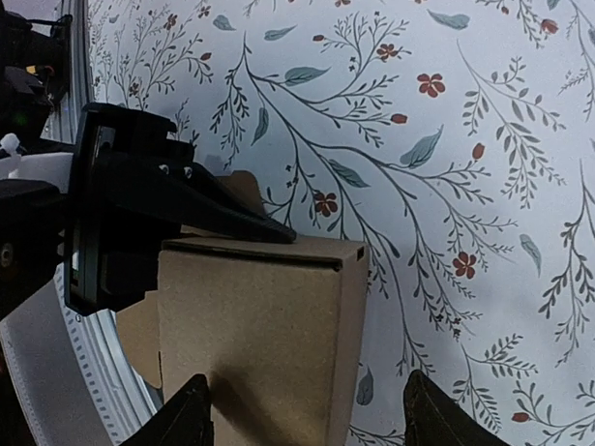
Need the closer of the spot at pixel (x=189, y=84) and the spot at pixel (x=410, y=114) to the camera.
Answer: the spot at pixel (x=410, y=114)
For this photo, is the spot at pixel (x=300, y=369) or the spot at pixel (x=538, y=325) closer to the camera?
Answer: the spot at pixel (x=300, y=369)
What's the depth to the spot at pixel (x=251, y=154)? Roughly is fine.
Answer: around 22 cm
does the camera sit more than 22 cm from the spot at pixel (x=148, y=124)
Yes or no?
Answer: no
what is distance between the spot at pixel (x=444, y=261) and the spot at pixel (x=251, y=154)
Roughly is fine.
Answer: around 14 cm
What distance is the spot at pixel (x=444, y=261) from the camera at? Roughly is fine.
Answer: around 17 cm
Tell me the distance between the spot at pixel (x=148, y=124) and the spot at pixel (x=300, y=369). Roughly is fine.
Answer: around 13 cm
